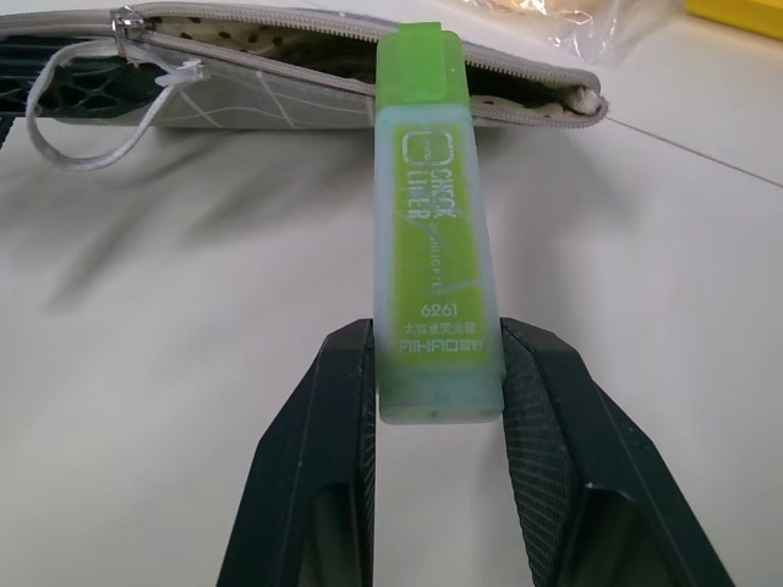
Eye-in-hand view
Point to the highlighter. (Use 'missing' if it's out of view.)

<430, 221>

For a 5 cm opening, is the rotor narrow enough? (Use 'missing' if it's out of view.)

missing

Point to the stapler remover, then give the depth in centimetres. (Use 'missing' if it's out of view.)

missing

